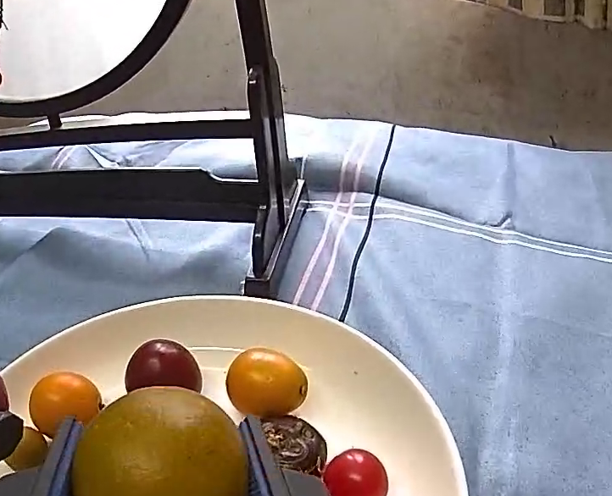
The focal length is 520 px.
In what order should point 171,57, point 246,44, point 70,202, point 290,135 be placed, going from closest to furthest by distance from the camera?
1. point 246,44
2. point 70,202
3. point 290,135
4. point 171,57

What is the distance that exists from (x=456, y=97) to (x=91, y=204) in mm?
798

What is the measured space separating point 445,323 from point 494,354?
0.04m

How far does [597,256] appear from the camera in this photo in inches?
14.91

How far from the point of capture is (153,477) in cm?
8.7

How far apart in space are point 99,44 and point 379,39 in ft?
2.42

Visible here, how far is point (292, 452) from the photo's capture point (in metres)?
0.22

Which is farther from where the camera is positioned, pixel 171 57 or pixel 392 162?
pixel 171 57

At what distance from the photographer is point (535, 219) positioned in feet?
1.38

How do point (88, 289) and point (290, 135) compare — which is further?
point (290, 135)

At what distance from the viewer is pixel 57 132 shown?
14.50 inches

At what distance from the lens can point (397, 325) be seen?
0.33 metres

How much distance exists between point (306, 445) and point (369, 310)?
13.1cm

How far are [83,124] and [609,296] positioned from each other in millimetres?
417

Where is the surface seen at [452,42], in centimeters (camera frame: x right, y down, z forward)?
(29.8, -38.8, 92.4)

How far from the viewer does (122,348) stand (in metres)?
0.29

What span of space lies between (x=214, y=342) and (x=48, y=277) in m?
0.18

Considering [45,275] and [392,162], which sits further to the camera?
[392,162]

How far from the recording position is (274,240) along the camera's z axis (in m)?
0.36

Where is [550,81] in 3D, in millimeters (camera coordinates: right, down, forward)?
(493, -322, 905)

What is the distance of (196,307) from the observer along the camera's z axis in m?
0.30

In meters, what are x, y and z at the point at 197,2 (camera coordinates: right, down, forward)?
(-0.194, -0.513, 0.986)

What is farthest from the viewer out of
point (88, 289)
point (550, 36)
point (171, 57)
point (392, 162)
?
point (171, 57)
